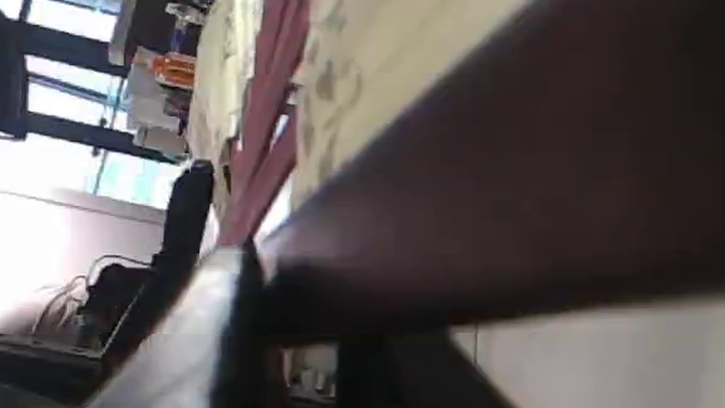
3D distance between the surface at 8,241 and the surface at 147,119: 0.71 metres
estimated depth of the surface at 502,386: 0.87 metres
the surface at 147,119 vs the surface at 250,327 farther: the surface at 147,119
